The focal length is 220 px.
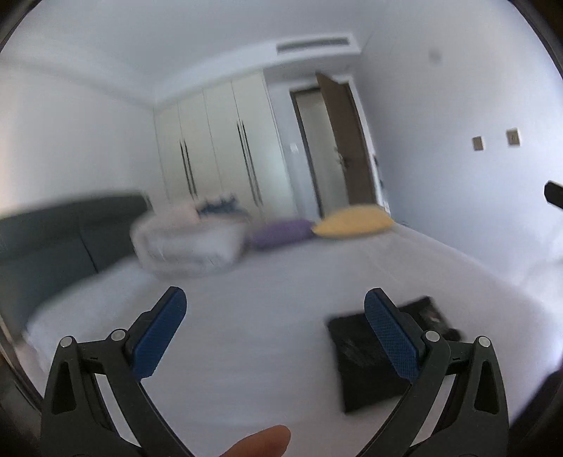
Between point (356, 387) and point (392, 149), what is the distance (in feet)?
8.53

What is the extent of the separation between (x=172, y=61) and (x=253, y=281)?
267.5 cm

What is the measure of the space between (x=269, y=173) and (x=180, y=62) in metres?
1.85

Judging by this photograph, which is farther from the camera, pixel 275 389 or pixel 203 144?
pixel 203 144

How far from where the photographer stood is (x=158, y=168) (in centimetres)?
245.1

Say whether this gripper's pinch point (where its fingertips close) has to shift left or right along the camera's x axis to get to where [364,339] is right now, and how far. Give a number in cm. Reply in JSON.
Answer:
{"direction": "right", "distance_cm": 17.9}

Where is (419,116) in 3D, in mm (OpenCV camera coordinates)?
(1309, -1019, 1469)

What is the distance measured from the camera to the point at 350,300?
0.54 m

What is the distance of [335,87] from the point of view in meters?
2.23

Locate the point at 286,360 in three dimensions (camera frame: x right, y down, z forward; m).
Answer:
(0.022, 0.279, 0.395)

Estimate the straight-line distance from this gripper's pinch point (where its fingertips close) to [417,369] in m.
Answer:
0.09

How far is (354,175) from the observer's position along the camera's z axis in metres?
2.40

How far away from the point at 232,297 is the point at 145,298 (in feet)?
1.56

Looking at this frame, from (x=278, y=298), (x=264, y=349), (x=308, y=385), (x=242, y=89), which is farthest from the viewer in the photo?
(x=242, y=89)

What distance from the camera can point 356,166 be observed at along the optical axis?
244.2 centimetres

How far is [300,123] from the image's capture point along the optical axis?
2.71m

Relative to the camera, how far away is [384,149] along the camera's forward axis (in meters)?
2.39

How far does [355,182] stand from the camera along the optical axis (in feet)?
7.97

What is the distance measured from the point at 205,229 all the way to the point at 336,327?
0.74 meters

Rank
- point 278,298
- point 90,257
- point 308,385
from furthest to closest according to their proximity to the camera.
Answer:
point 90,257 > point 278,298 > point 308,385

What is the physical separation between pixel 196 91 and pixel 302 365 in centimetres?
283.1

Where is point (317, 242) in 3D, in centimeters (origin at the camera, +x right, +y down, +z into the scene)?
(20.9, 7.3, 107.8)

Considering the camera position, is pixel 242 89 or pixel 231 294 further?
pixel 242 89

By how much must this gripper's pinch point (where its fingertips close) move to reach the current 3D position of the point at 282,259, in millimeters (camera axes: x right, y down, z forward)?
(30, 108, 866)

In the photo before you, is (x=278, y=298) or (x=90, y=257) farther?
(x=90, y=257)

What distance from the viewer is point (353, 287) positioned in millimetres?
599

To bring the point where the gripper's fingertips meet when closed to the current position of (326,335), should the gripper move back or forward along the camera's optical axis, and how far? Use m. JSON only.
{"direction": "forward", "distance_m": 0.310}
